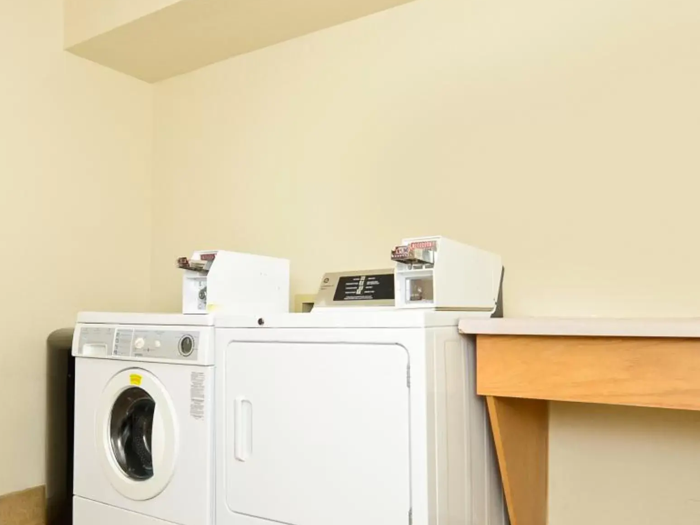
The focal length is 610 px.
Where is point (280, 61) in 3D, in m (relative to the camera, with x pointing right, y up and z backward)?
(-0.34, 0.93, -2.96)

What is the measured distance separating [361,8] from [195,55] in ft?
2.94

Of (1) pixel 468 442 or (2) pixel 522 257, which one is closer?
(1) pixel 468 442

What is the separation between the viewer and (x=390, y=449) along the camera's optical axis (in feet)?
4.97

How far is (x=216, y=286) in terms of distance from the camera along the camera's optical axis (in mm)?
2028

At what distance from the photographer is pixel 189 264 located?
2.07 m

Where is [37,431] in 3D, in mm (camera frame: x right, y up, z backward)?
(-1430, -770, -2646)

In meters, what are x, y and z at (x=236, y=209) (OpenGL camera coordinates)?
(-0.57, 0.25, -3.01)

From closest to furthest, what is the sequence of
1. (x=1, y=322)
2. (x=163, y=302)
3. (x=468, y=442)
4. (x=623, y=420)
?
(x=468, y=442), (x=623, y=420), (x=1, y=322), (x=163, y=302)

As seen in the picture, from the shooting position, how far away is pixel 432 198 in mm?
2478

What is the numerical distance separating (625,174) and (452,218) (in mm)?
595

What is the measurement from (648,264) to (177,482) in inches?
65.5

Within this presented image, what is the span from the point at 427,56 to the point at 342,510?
1.79 metres

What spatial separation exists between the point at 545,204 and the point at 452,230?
345 mm

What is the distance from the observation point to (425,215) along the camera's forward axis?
248cm

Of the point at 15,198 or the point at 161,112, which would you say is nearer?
the point at 15,198

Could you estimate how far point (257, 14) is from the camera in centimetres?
267

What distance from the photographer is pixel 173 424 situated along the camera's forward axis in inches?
74.9

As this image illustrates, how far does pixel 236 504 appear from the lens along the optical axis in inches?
69.5

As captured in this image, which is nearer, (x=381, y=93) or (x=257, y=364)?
(x=257, y=364)

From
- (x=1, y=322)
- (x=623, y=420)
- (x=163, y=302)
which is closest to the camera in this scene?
(x=623, y=420)

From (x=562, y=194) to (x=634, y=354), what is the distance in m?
0.84

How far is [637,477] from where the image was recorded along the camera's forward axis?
204cm
